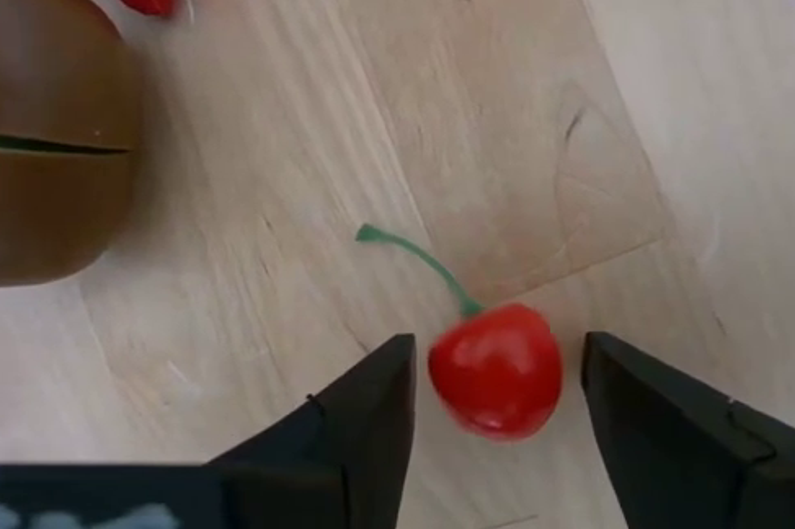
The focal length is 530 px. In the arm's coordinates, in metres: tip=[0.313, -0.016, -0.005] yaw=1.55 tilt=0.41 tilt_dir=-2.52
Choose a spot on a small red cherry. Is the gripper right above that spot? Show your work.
Small red cherry: pixel (495, 369)
Where the gripper would land: (499, 355)
Offset right in the picture ~ 0.001 m
Offset up in the picture ~ 0.000 m
Picture right, in the arm's axes = (cos(yaw), sin(yaw)) = (cos(1.55), sin(1.55)) = (0.021, 1.000)
Picture up, in the arm's axes = (-sin(yaw), cos(yaw)) = (-1.000, 0.021)
Move = offset right * picture right + offset up * picture up = 0.001 * (0.021, 1.000) + 0.000 * (-1.000, 0.021) = (0.000, 0.001) m
New position = tip + move = (0.313, -0.016) + (0.000, 0.001) = (0.313, -0.015) m
Length of the move = sqrt(0.000**2 + 0.001**2) = 0.001 m
Lined up (within 0.02 m)? 0.001 < 0.02, so yes
